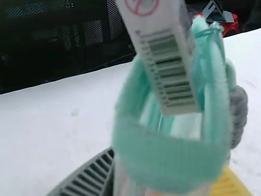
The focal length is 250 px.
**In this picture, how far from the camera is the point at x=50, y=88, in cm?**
45.8 centimetres.

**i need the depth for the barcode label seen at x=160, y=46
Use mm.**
About 77 millimetres from the camera.

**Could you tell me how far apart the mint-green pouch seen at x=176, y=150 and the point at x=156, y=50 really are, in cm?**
I'd say 3.2 centimetres.

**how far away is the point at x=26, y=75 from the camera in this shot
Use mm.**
About 672 millimetres from the camera.

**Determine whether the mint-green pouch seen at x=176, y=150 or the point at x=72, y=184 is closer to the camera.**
The mint-green pouch seen at x=176, y=150 is in front.

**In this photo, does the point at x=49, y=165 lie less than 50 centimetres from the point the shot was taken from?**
yep

